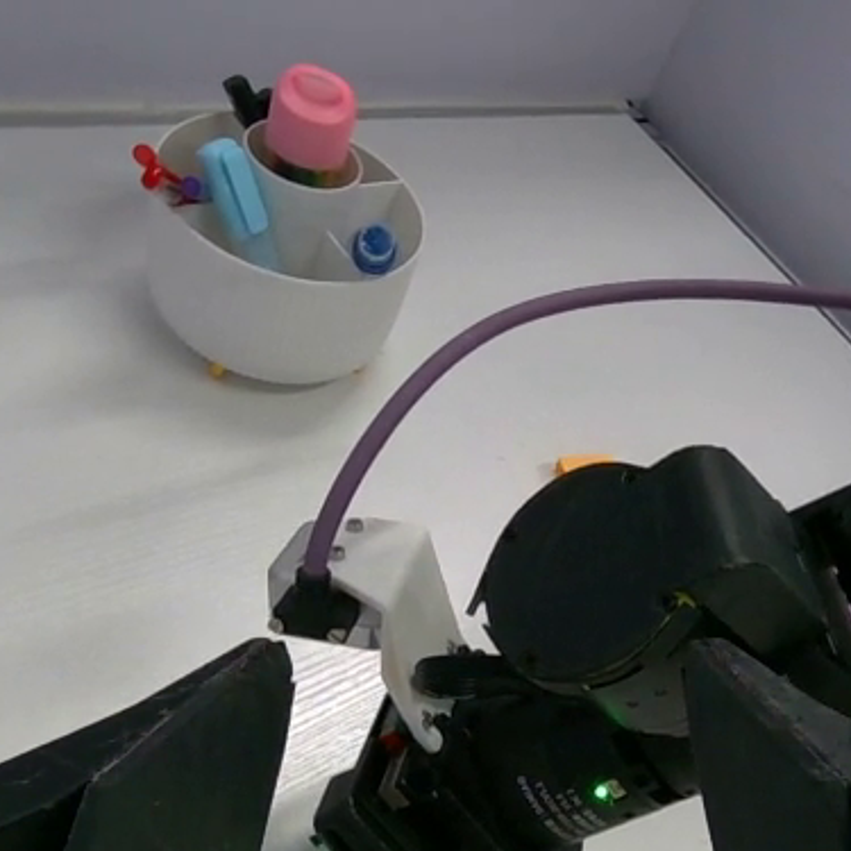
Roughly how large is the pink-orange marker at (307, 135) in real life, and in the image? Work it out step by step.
Actual size ≈ 5.7 cm
Opposite edges: (298, 183), (322, 68)
Size in pixels = sqrt((322 - 298)^2 + (183 - 68)^2) = 117 px
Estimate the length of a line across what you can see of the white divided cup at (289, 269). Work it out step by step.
Actual size ≈ 14.4 cm
Opposite edges: (151, 282), (415, 258)
Size in pixels = sqrt((415 - 151)^2 + (282 - 258)^2) = 265 px
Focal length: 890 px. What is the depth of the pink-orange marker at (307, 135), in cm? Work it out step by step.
Distance from the camera = focal length * actual size / size in pixels = 890 * 5.7 / 117 = 43.4 cm
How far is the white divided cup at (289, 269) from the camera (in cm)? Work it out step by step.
Distance from the camera = focal length * actual size / size in pixels = 890 * 14.4 / 265 = 48.4 cm
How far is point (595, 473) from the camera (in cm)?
22.1
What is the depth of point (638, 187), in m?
0.835
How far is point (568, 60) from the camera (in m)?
0.872
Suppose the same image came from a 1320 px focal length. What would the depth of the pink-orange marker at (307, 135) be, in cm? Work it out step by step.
Distance from the camera = focal length * actual size / size in pixels = 1320 * 5.7 / 117 = 64.3 cm
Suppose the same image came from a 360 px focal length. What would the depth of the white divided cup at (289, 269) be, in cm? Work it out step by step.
Distance from the camera = focal length * actual size / size in pixels = 360 * 14.4 / 265 = 19.6 cm
